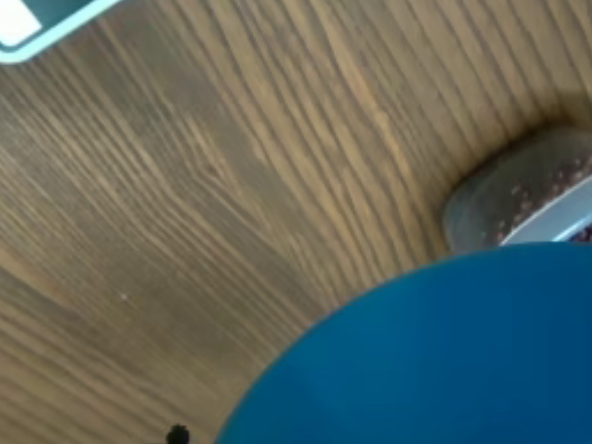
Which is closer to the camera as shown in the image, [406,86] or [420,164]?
[406,86]

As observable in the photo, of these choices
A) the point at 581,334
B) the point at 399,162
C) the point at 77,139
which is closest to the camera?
the point at 581,334

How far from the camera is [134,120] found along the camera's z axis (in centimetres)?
29.1

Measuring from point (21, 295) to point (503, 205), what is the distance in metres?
0.21

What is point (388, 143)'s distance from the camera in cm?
33.8

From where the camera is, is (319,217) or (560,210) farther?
(319,217)

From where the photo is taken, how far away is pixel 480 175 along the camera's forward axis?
35.6cm

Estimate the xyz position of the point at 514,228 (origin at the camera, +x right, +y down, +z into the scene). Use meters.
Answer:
(0.087, 0.003, 0.313)

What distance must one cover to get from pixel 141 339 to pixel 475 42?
0.20m

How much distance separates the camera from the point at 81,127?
0.935 ft

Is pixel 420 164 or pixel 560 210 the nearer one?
pixel 560 210

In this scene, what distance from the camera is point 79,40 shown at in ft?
0.87

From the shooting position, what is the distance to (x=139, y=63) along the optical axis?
0.28 meters

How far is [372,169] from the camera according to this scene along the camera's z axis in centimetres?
34.3

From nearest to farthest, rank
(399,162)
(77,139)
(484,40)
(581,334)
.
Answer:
1. (581,334)
2. (77,139)
3. (484,40)
4. (399,162)

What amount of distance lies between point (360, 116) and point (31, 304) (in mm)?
166

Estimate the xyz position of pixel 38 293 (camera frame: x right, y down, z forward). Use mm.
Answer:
(-114, 31, 320)

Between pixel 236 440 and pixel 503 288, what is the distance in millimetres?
33

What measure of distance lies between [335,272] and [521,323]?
0.30m

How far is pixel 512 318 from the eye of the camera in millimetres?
76

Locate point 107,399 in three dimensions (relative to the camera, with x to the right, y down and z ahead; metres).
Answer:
(-0.095, 0.089, 0.368)

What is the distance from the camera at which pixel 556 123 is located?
36.3 cm

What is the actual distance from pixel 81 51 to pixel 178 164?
6.3cm
